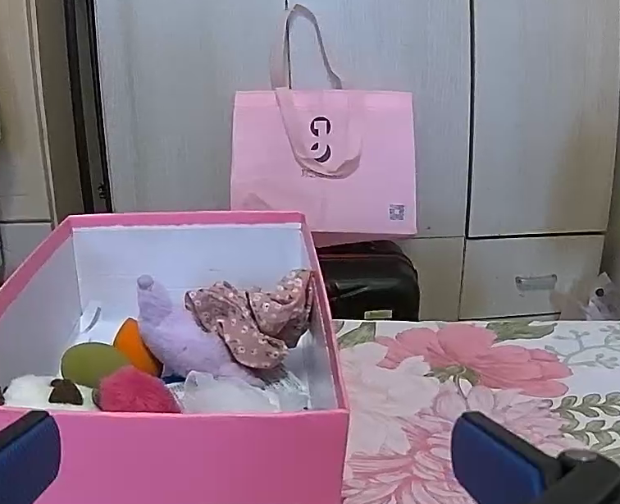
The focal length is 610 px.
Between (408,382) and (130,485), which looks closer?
(130,485)

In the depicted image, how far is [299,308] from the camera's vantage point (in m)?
0.399

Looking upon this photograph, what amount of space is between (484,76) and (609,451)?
902mm

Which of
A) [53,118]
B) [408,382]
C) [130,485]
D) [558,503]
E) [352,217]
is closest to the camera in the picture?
[558,503]

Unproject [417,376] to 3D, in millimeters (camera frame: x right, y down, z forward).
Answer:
(88, 99, 481)

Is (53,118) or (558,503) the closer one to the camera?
(558,503)

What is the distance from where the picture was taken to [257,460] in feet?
0.829

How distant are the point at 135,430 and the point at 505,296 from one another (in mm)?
1176

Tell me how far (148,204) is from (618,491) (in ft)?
3.754

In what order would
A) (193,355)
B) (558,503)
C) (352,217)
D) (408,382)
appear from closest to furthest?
1. (558,503)
2. (193,355)
3. (408,382)
4. (352,217)

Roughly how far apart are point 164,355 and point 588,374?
34.6 cm

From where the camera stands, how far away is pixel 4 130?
118.8 centimetres

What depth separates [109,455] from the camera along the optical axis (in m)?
0.248

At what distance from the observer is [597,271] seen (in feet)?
4.278

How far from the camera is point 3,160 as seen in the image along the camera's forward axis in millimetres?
1209

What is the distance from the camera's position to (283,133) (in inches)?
41.26

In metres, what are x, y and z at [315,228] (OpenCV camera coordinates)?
(0.009, -0.040, 1.034)

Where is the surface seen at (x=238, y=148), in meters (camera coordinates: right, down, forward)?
(-0.122, -0.179, 1.040)

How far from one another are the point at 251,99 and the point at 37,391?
32.40 inches

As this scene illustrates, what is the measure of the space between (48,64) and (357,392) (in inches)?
42.25

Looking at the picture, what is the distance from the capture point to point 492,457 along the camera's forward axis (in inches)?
4.64

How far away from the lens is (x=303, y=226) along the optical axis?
495mm
